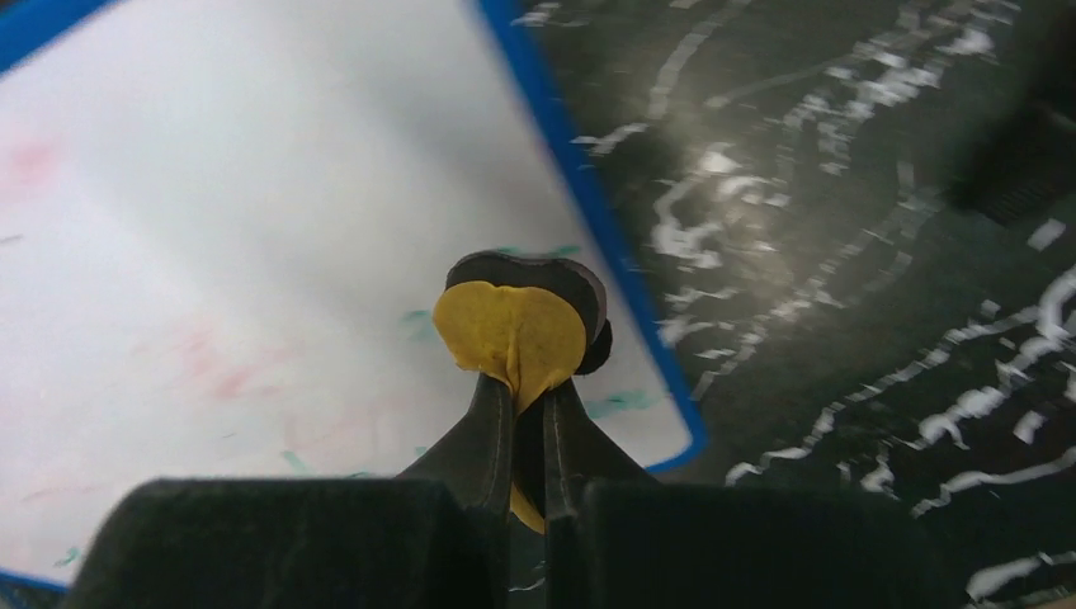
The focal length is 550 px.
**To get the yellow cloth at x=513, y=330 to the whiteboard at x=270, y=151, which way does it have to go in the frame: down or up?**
up

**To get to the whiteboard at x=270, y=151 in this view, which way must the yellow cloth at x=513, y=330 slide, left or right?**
left

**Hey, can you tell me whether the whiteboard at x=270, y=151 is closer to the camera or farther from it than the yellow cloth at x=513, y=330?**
farther

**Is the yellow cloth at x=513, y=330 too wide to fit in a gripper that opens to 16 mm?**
yes

